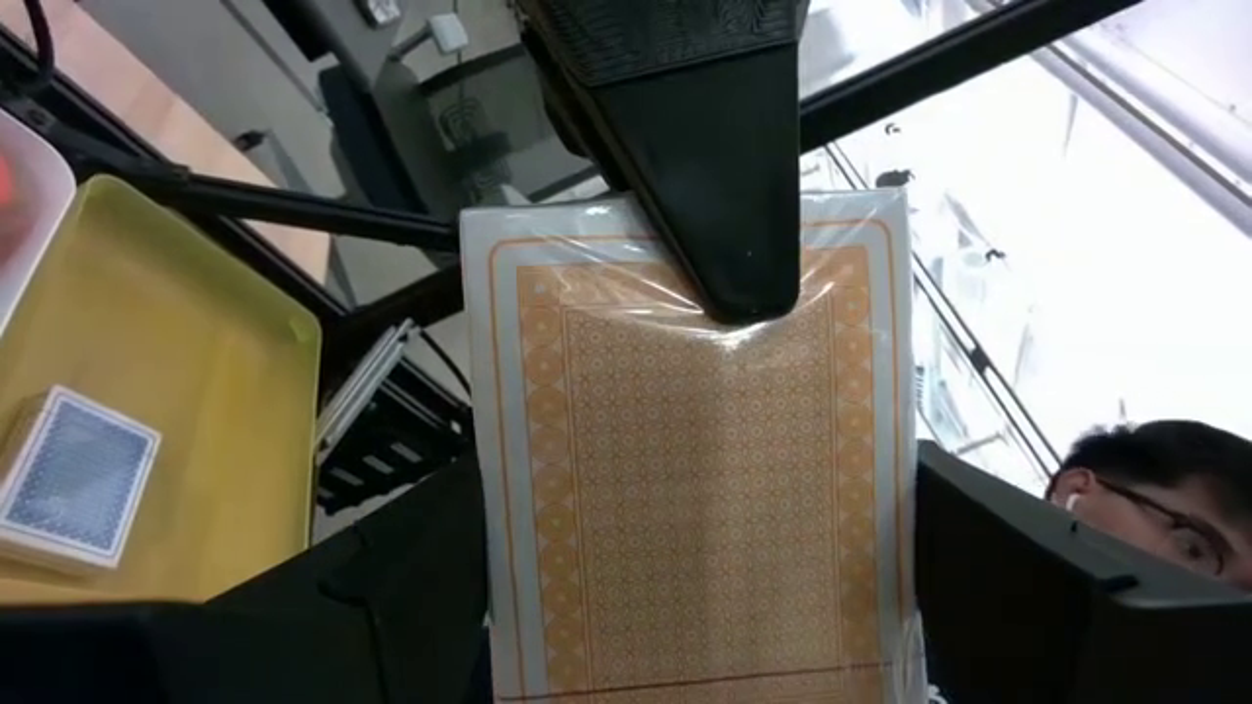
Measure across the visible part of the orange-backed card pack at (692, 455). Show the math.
Real size ≈ 6.1 cm
Endpoints: (480, 465), (914, 445)
Size in pixels = √((914 − 480)² + (465 − 445)²) = 434 px
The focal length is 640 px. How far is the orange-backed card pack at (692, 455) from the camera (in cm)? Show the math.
Depth = focal length × real size ÷ size in pixels = 640 × 6.1 ÷ 434 = 9.0 cm
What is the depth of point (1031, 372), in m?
3.34
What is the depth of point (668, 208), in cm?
8.3
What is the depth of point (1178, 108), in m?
2.39
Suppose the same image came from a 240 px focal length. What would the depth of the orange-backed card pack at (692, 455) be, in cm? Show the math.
Depth = focal length × real size ÷ size in pixels = 240 × 6.1 ÷ 434 = 3.4 cm
